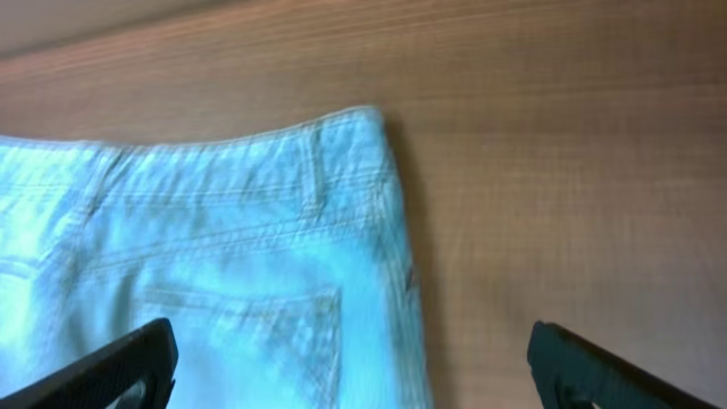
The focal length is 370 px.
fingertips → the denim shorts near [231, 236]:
16.2cm
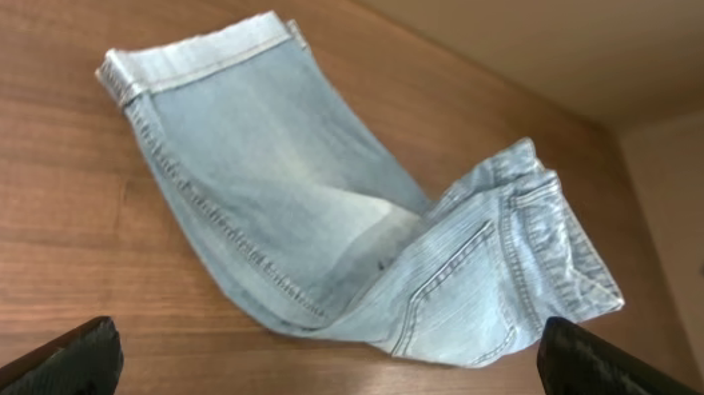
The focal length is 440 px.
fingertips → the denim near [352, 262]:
28.2cm
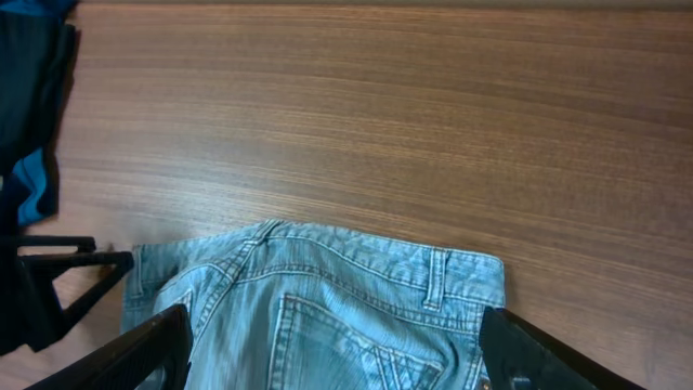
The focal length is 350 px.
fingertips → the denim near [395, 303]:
19.8cm
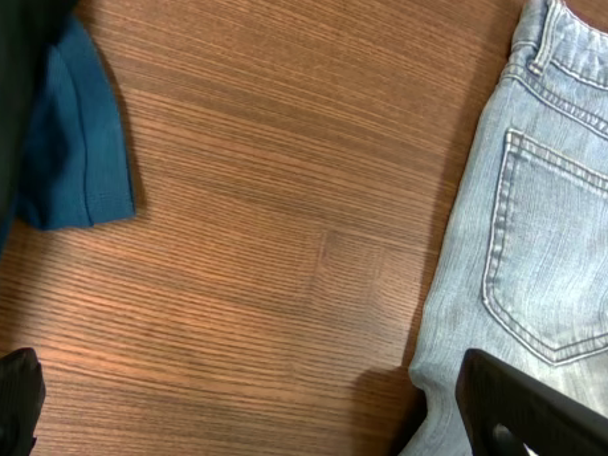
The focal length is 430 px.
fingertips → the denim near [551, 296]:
27.2cm
